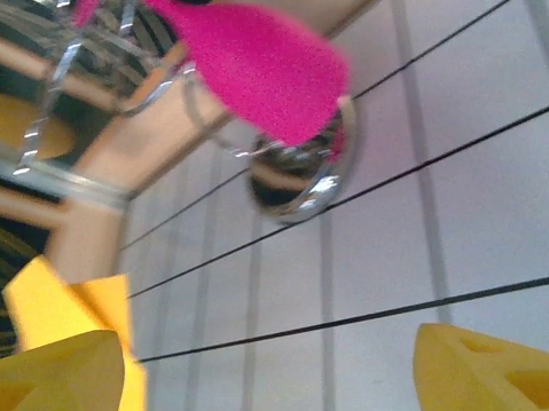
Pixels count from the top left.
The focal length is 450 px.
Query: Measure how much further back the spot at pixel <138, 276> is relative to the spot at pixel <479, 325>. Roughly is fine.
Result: 17 inches
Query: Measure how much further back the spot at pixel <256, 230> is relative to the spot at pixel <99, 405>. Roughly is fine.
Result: 16 inches
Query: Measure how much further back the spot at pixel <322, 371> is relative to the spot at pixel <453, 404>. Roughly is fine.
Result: 11 inches
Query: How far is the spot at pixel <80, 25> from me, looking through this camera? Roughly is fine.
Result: 10 inches
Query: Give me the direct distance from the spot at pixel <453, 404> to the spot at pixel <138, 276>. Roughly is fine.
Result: 26 inches
